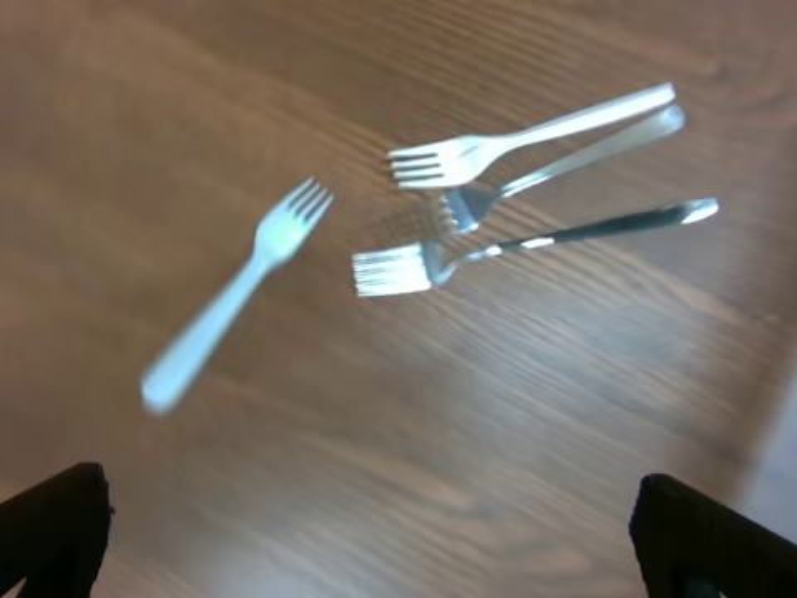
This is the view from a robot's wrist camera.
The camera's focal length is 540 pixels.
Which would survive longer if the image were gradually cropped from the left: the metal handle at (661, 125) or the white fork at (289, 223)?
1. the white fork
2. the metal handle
2. the metal handle
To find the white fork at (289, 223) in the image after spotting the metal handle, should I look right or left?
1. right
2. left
2. left
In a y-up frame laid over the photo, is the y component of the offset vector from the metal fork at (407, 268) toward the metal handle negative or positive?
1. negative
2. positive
2. positive
